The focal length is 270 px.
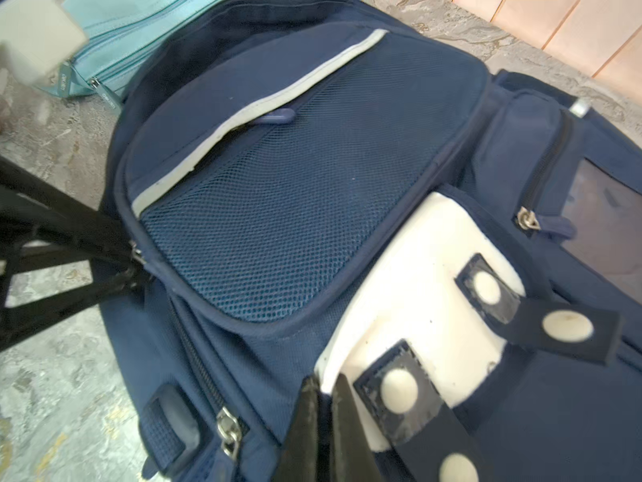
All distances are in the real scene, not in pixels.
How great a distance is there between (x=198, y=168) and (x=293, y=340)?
0.307 feet

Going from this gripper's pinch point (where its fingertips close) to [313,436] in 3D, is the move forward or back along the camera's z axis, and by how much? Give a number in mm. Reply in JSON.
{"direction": "back", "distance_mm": 26}

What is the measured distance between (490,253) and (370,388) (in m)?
0.09

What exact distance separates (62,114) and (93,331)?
22.6cm

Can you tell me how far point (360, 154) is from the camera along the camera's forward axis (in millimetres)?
143

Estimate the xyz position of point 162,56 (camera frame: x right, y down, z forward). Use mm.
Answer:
(-109, -119, 183)

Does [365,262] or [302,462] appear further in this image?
[365,262]

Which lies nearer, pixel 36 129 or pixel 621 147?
pixel 621 147

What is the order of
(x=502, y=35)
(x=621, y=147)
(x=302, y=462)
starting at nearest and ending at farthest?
(x=302, y=462) → (x=621, y=147) → (x=502, y=35)

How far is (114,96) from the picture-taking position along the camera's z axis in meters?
0.28

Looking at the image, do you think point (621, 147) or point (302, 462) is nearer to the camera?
point (302, 462)

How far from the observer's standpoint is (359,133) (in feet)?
0.50

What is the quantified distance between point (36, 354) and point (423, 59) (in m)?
0.34

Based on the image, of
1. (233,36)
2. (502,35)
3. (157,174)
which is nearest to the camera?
(157,174)

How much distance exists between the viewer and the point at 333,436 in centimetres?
6.9

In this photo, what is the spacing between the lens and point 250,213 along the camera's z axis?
13.1 cm

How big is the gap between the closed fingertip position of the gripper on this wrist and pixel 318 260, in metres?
0.05

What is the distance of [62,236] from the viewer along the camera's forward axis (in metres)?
0.12

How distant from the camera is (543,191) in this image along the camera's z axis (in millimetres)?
192

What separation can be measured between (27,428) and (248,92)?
25.7 centimetres

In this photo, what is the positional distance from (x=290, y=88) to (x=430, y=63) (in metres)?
0.10

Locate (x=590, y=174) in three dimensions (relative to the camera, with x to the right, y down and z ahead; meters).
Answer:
(0.253, -0.059, 0.252)

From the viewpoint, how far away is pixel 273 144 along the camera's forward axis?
14.8 cm

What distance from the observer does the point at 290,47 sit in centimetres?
18.2

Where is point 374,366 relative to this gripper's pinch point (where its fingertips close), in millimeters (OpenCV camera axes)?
(22, -1, 14)

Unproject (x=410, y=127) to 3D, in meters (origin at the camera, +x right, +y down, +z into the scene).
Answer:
(0.051, -0.061, 0.154)

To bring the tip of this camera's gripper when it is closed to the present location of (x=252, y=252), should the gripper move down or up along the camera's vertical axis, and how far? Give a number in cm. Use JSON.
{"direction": "up", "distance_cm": 4.4}
